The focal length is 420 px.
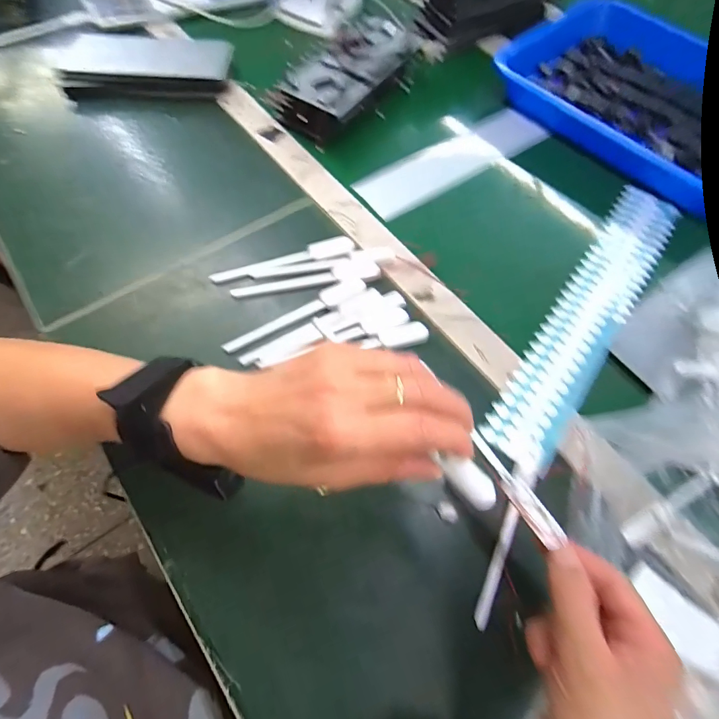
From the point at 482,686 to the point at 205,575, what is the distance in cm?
20.6

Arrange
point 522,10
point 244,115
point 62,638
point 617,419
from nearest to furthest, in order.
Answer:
point 62,638, point 617,419, point 244,115, point 522,10

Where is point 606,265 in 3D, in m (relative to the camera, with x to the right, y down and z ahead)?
(0.265, -0.100, 0.447)

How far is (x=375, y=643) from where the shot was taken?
0.966 feet

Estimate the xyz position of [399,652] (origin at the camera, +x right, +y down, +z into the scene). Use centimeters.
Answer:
(2.8, 20.4, 29.1)

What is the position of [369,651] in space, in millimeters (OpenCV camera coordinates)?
(7, 205, 293)

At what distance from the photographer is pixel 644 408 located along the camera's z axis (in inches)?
14.42

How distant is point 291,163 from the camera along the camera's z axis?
19.59 inches

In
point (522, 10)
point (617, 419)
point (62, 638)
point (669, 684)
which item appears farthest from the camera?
point (522, 10)

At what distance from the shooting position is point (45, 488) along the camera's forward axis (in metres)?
1.005

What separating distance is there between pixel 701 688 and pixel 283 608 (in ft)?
0.902

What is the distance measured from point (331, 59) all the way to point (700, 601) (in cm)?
63.4

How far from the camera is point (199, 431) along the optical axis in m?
0.227

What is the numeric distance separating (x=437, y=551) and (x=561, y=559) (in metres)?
0.097

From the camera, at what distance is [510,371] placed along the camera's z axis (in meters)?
0.386

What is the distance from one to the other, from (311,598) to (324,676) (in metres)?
0.048

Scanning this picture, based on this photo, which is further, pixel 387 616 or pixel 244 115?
pixel 244 115

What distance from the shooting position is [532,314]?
0.416 meters

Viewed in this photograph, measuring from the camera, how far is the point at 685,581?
0.303 m

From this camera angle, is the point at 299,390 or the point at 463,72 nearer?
the point at 299,390

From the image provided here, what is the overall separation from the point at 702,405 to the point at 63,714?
0.507 metres

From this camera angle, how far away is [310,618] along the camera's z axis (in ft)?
0.988

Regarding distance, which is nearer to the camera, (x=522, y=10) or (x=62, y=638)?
(x=62, y=638)
